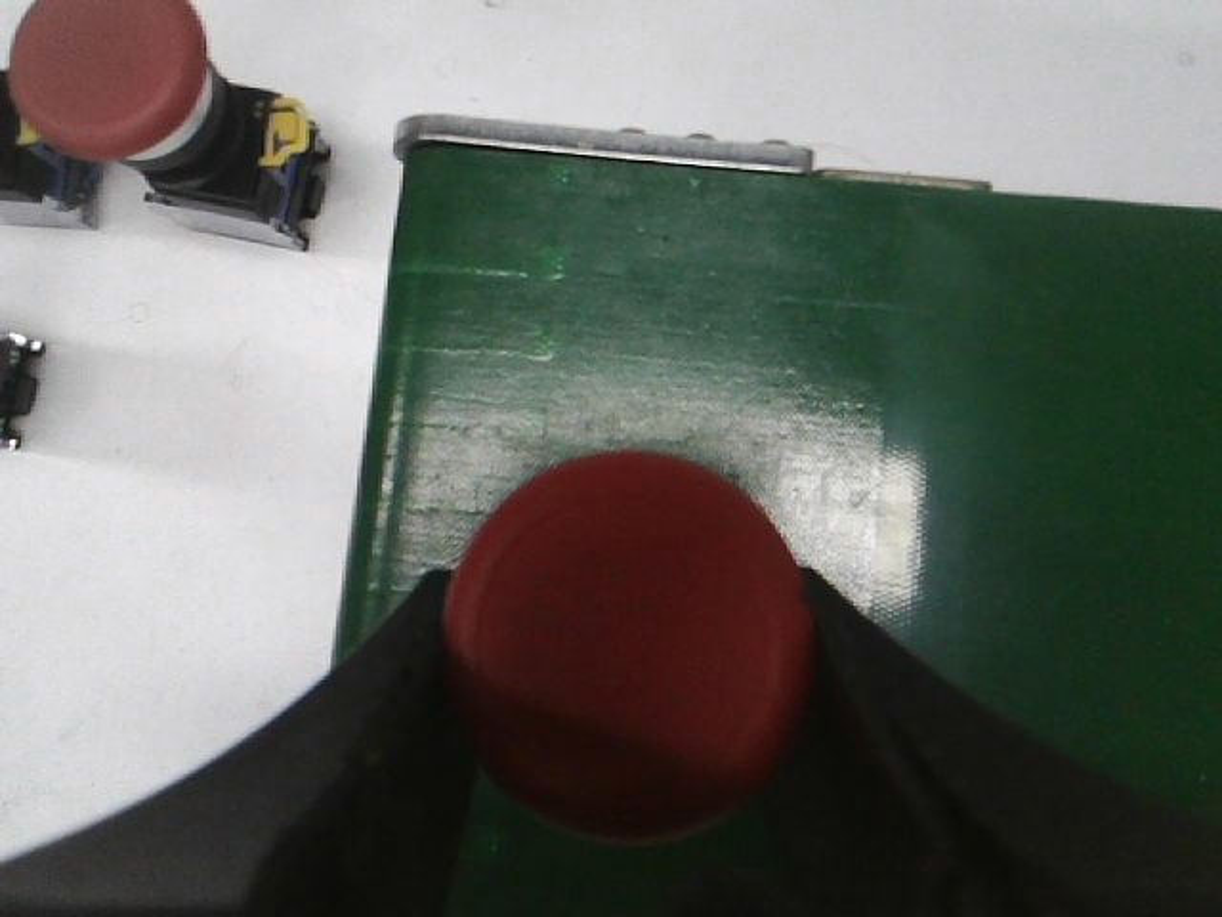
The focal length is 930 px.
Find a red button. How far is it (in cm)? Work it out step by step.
Position in the image: (631, 631)
Endpoints: (583, 459), (676, 834)
Size in the image = √((676 − 583)² + (834 − 459)²) = 386 px
Physical size ≈ 4.1 cm
Depth = focal length × physical size / size in the image = 930 × 4.1 / 386 = 9.9 cm
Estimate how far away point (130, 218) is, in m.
0.25
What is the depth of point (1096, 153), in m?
0.24
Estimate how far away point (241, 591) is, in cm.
24.1
